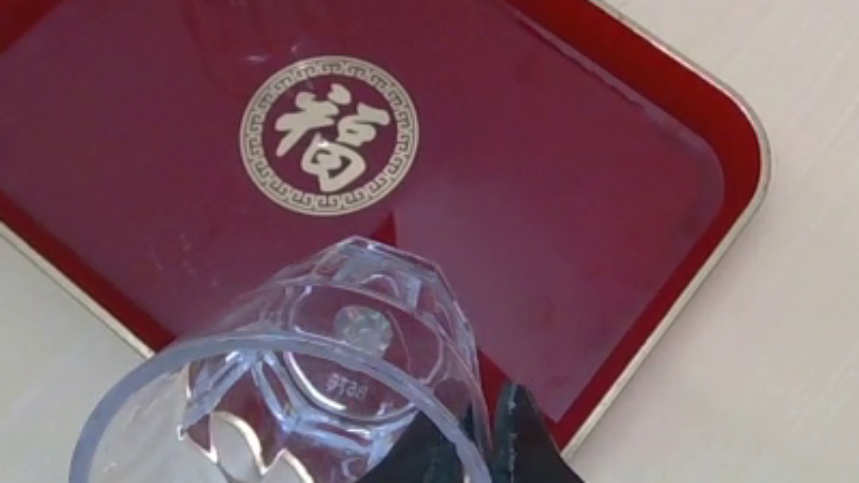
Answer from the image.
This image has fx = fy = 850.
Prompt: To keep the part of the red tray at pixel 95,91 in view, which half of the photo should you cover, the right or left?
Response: right

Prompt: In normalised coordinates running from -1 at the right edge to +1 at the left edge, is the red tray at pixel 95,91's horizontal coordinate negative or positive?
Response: positive

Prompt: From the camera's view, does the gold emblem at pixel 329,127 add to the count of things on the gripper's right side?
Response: no

